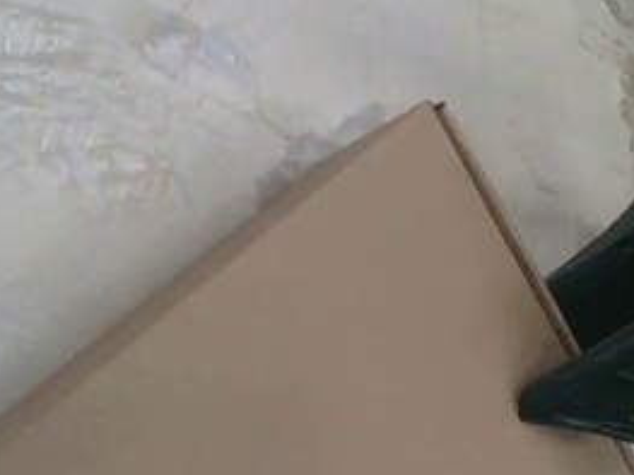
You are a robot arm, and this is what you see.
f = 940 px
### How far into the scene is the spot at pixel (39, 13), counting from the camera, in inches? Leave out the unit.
12.5

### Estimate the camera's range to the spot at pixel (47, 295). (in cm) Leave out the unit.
28.8

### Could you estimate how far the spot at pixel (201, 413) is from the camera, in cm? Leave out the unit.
23.8

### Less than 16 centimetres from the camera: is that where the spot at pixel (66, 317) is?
No

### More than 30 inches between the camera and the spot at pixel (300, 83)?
No

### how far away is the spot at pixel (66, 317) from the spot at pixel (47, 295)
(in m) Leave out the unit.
0.009

